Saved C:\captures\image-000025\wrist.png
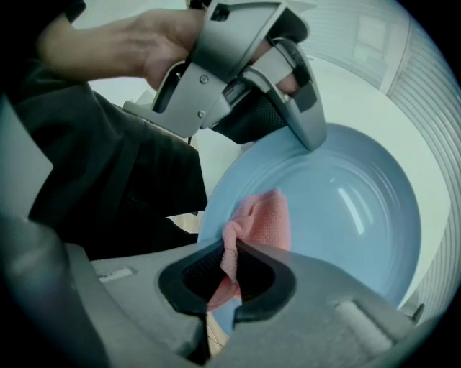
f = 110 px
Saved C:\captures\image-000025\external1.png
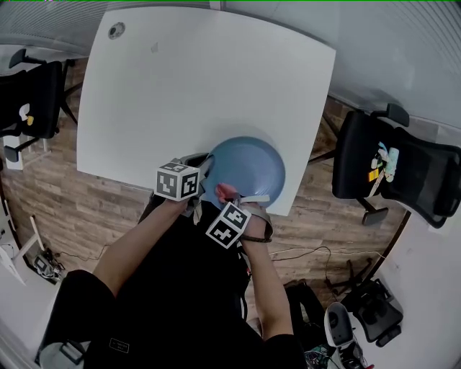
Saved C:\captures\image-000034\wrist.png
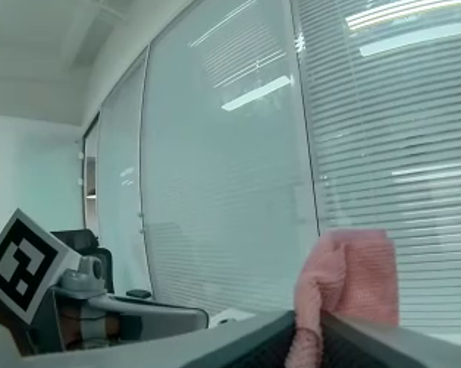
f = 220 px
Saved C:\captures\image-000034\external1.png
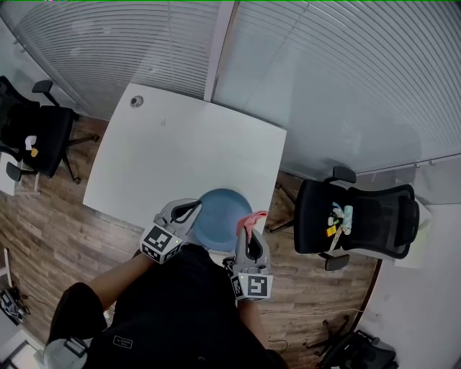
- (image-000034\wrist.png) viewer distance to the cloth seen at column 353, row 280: 100 mm.
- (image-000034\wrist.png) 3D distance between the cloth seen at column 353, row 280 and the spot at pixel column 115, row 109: 2333 mm.
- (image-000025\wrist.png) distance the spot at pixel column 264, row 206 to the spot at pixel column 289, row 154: 62 mm.
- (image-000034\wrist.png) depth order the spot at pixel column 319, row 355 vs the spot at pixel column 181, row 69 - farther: The spot at pixel column 181, row 69.
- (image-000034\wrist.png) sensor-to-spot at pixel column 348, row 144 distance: 540 mm.
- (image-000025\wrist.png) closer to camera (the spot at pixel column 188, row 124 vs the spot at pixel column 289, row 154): The spot at pixel column 188, row 124.
